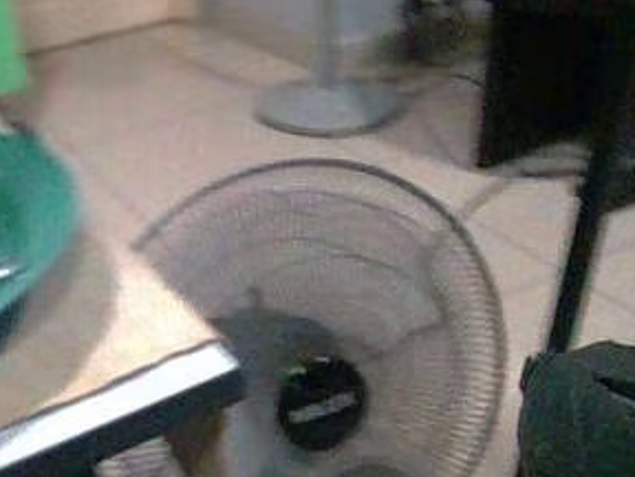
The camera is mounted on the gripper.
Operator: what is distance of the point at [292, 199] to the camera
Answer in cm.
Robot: It's 87.7 cm away.
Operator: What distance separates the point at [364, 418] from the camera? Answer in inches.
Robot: Approximately 35.1 in.
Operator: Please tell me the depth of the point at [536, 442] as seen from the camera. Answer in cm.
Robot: About 9.9 cm.
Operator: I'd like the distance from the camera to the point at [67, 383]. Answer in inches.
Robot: It's about 12.7 in away.
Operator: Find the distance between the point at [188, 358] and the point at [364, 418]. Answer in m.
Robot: roughly 0.582 m
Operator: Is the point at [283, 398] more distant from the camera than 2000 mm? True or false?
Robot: false
